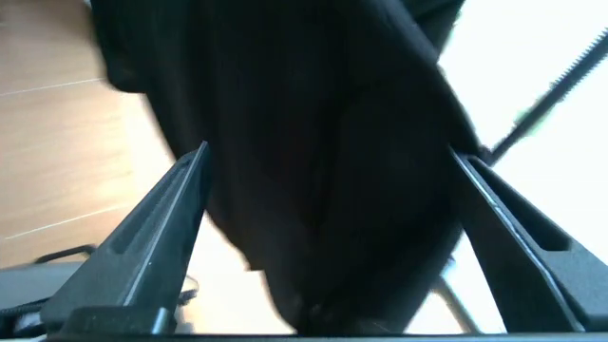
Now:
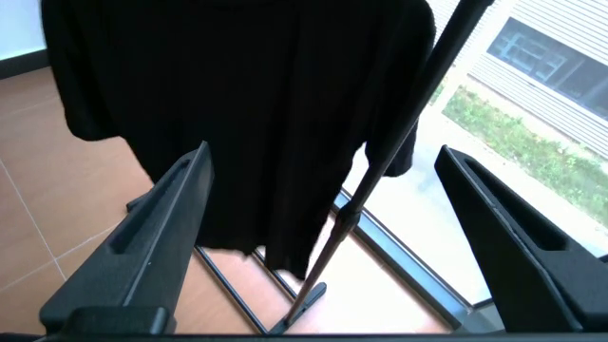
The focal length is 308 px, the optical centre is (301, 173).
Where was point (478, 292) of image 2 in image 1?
out of view
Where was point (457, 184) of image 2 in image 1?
on the gripper
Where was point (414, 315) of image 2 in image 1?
out of view
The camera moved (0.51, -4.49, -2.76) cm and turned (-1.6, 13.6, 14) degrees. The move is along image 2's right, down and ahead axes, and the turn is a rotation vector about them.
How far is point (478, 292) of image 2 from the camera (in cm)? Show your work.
In image 1: out of view, so can't triangulate
Depth ≈ 115.3 cm
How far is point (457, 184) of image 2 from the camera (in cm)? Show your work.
In image 1: it moves with the camera, so can't triangulate
Depth ≈ 11.9 cm
